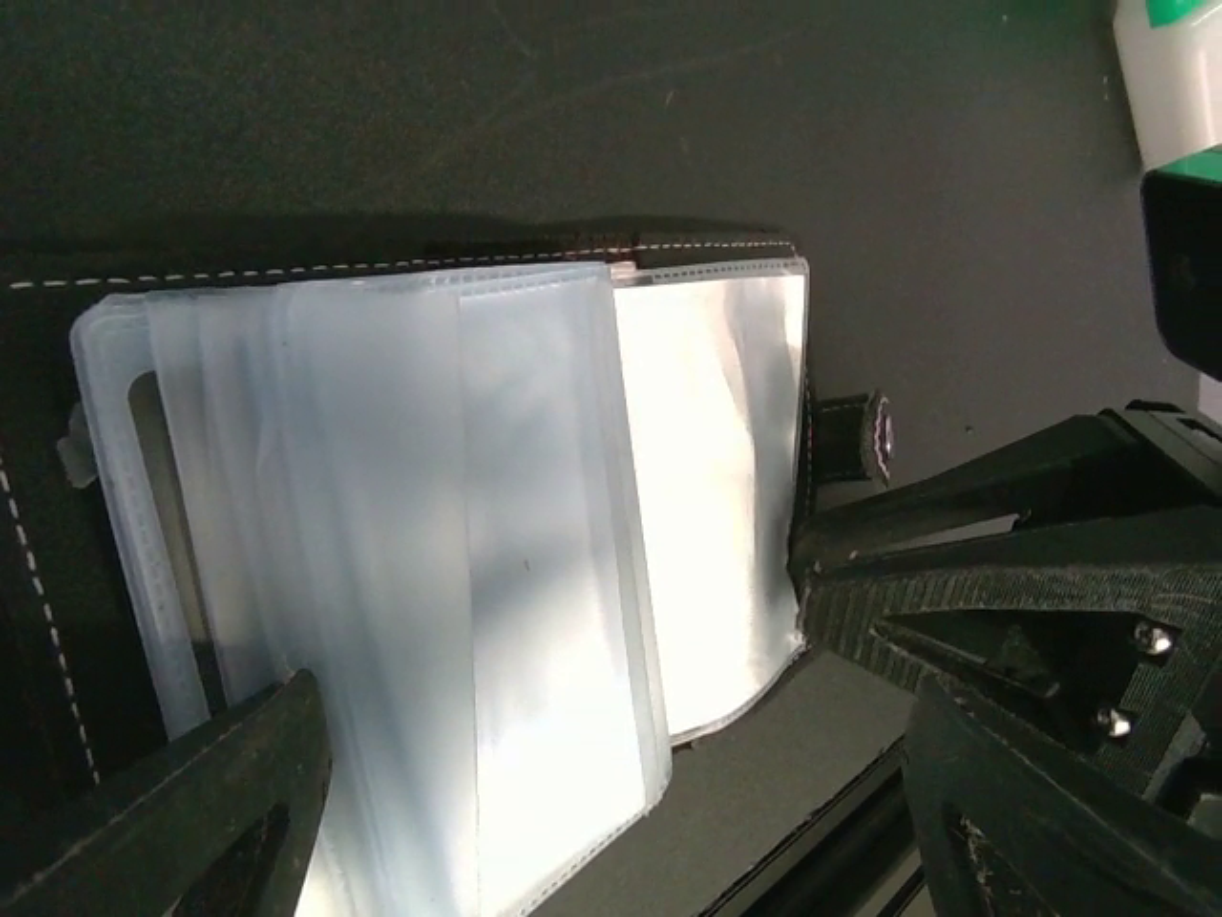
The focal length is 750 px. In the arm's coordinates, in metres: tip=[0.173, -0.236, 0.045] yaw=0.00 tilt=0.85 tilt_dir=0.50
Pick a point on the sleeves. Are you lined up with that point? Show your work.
Sleeves: pixel (461, 575)
Spot straight below the gripper: (525, 683)
Gap right in the image ~ -0.011 m
Gap up in the image ~ 0.018 m
Image right, in the arm's axes = (cos(yaw), sin(yaw)) = (cos(0.00), sin(0.00)) = (1.000, 0.000)
Image up, in the arm's axes = (-sin(yaw), cos(yaw)) = (0.000, 1.000)
Move = gap right * image right + gap up * image up = -0.011 * (1.000, 0.000) + 0.018 * (0.000, 1.000) = (-0.011, 0.018) m
New position = tip + move = (0.173, -0.236) + (-0.011, 0.018) = (0.162, -0.218) m
Length of the move = sqrt((-0.011)**2 + 0.018**2) = 0.021 m
Lined up (within 0.02 m)? 0.021 >= 0.02, so no
